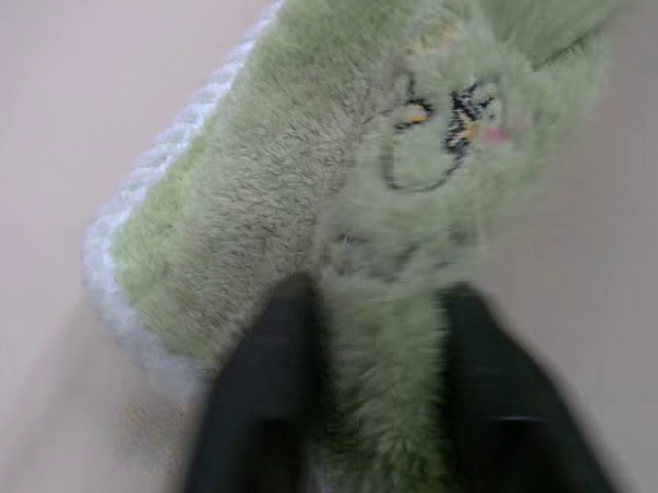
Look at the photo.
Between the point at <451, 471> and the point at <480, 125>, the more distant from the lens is the point at <480, 125>.
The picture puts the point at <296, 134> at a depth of 11.5 cm.
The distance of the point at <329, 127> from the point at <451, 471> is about 8.2 cm.
